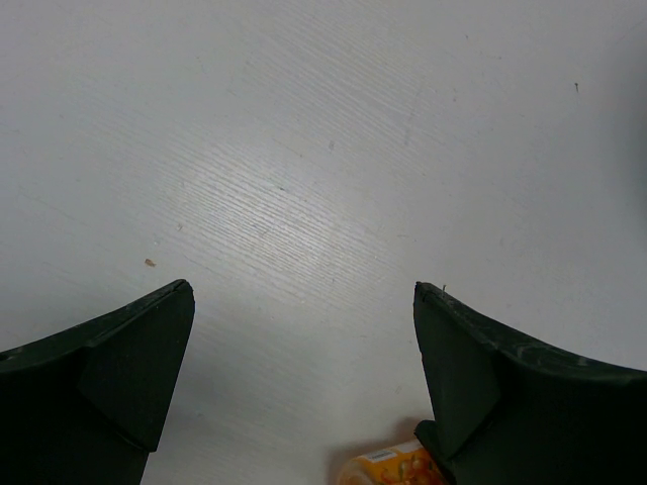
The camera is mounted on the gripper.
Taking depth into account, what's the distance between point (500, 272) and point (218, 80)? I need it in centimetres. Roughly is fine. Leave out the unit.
27
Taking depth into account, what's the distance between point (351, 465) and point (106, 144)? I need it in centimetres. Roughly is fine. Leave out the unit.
26
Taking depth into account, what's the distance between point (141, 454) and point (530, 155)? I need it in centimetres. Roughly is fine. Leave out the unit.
37
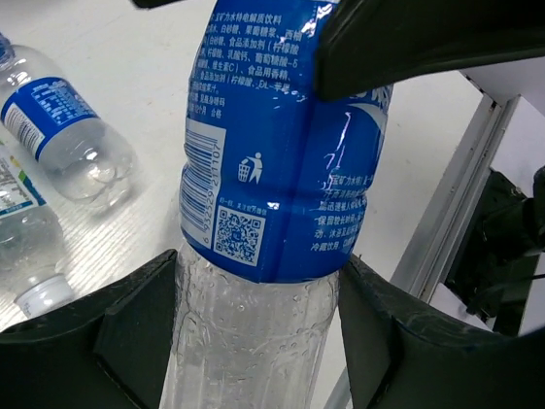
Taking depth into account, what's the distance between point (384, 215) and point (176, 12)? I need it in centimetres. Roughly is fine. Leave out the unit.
32
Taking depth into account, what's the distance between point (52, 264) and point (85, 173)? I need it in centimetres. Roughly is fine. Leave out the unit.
7
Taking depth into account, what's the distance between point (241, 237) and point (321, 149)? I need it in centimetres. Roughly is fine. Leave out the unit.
3
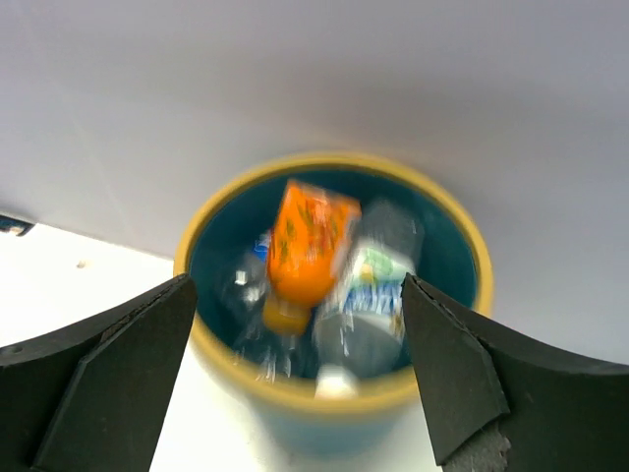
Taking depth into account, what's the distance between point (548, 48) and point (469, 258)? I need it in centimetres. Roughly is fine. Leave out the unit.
16
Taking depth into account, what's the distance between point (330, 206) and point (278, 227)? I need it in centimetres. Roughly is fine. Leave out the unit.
4
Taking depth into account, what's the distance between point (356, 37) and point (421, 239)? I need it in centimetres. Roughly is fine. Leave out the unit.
18
